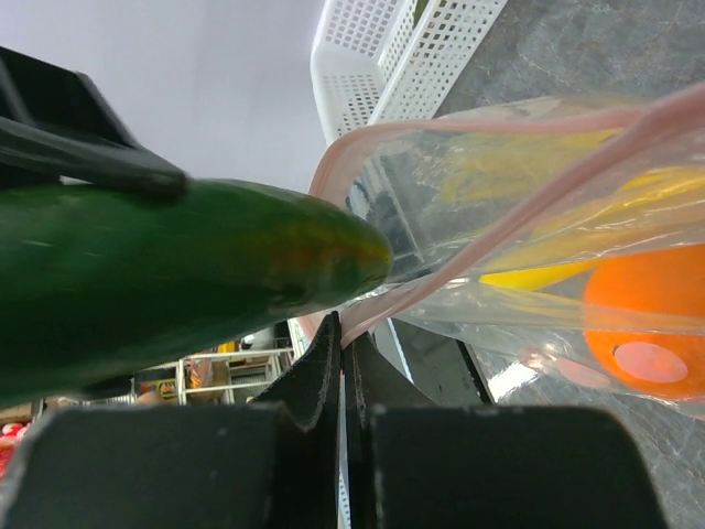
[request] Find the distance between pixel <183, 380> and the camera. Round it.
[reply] 355 cm.
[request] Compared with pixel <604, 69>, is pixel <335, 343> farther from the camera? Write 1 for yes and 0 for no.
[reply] 0
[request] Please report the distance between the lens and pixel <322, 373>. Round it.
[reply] 9 cm.
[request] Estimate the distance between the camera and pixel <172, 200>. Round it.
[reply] 10 cm.
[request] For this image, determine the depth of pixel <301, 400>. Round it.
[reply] 8 cm.
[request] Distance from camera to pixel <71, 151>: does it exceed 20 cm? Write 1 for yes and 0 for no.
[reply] 0
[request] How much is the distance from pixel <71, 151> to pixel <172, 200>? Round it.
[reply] 2 cm.
